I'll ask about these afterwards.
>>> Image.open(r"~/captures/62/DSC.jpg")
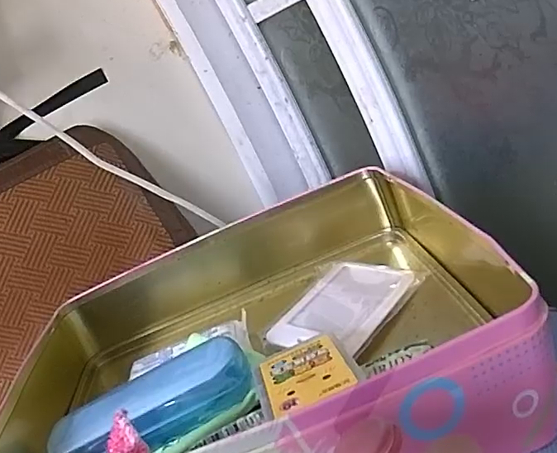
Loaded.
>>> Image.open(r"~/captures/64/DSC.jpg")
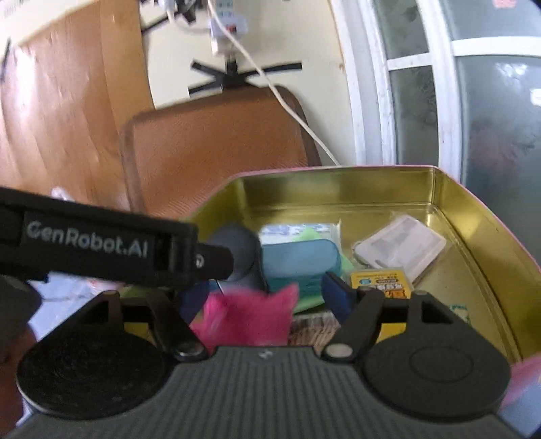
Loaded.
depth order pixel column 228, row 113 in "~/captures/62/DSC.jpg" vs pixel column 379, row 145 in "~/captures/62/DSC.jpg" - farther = pixel column 228, row 113 in "~/captures/62/DSC.jpg"
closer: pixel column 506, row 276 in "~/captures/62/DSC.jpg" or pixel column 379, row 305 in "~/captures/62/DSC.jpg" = pixel column 506, row 276 in "~/captures/62/DSC.jpg"
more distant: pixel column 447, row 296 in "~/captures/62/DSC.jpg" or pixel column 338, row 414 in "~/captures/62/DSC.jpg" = pixel column 447, row 296 in "~/captures/62/DSC.jpg"
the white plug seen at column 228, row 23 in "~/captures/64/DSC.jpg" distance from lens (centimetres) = 32.6
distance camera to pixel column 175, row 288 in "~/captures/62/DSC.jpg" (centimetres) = 51.8
